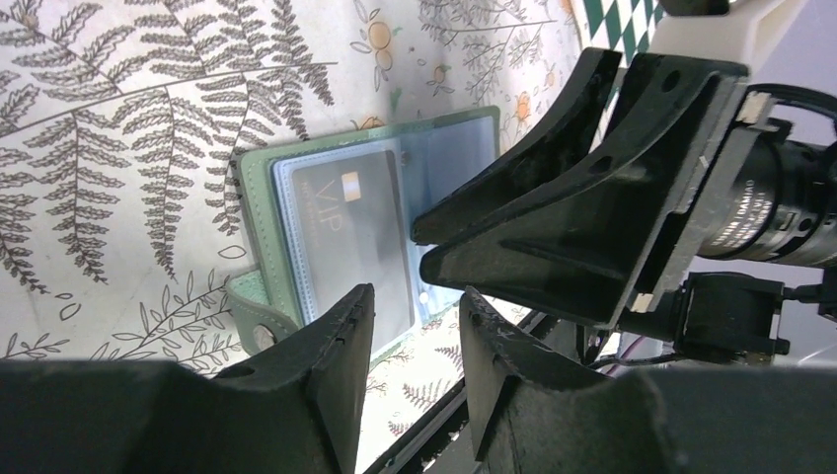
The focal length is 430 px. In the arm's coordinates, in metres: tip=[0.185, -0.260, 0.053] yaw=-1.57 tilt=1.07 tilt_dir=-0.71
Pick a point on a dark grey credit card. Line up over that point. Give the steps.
Dark grey credit card: at (343, 188)
Going straight down, the gripper lands at: (345, 278)
Error right in the picture ≈ -0.001 m
Error up in the picture ≈ 0.037 m
Picture right, in the arm's axes = (cos(yaw), sin(yaw)) = (cos(-1.57), sin(-1.57)) = (0.001, -1.000)
Picture up, in the arm's axes = (-sin(yaw), cos(yaw)) = (1.000, 0.001)
Move = error right · picture right + error up · picture up = -0.001 · (0.001, -1.000) + 0.037 · (1.000, 0.001) = (0.037, 0.001) m
Goal = tip + move = (0.185, -0.260) + (0.037, 0.001) = (0.222, -0.259) m
Distance to move = √(0.037² + 0.001²) = 0.037 m
Already lined up (within 0.02 m)? 0.037 ≥ 0.02, so no
